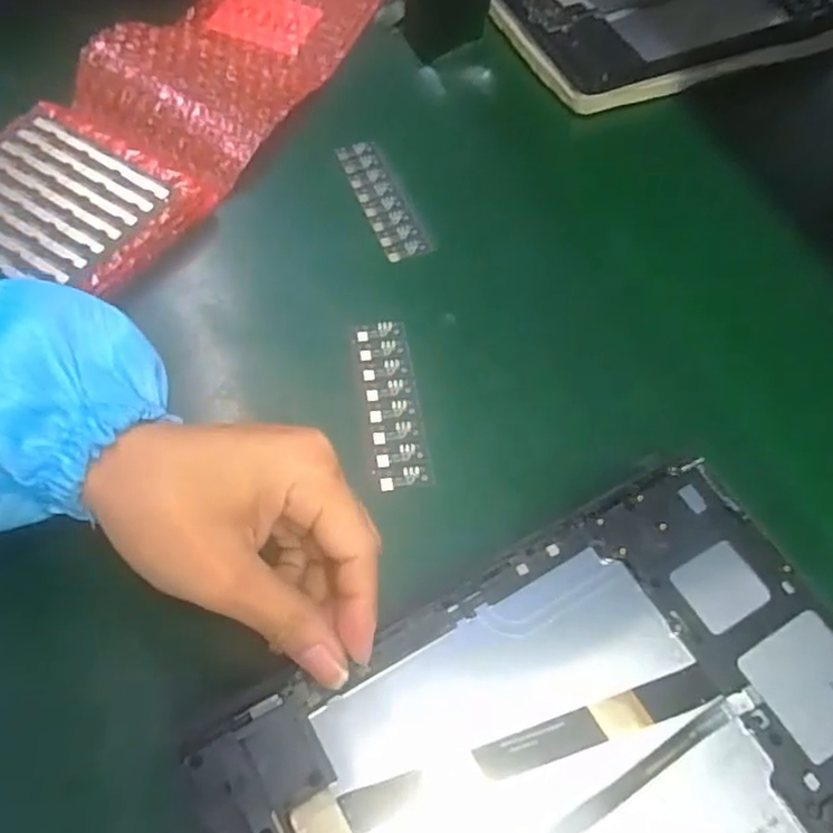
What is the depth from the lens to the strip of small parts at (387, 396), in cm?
34.4
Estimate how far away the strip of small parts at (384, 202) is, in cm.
41.2
